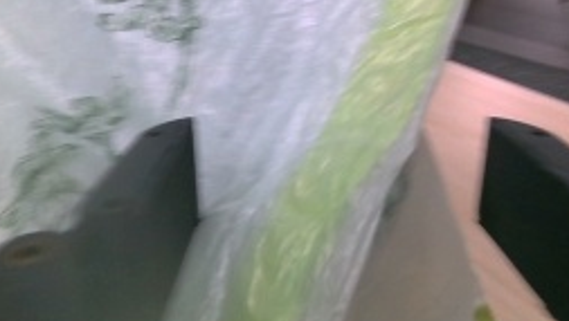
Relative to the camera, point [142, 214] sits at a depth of 7.7 centimetres.
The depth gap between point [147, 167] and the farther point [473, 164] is 37.6 centimetres.
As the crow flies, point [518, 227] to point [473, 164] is 39.4 centimetres.
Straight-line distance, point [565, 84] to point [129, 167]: 174.7 centimetres.
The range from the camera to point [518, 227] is 9.0 centimetres.
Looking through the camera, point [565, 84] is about 153.8 centimetres away.
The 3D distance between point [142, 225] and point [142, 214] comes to 0.2 centimetres.
